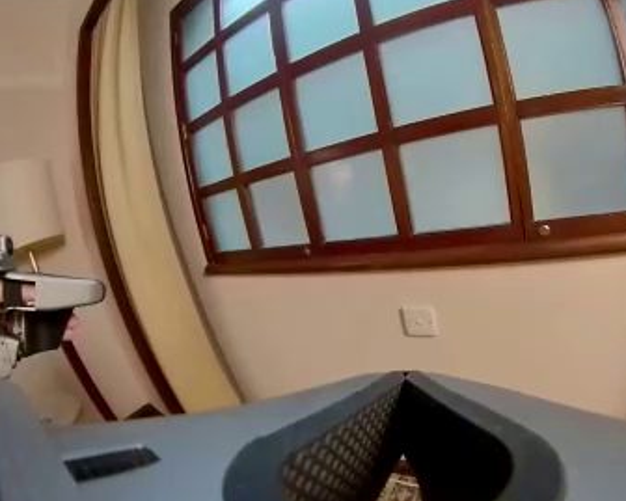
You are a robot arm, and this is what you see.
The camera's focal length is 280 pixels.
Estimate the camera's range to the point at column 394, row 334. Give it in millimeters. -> 758
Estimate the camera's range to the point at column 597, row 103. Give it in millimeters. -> 308
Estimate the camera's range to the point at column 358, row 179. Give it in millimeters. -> 697
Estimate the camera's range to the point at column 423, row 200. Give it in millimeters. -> 606
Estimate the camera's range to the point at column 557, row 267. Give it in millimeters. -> 443
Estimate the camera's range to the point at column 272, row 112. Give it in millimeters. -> 813
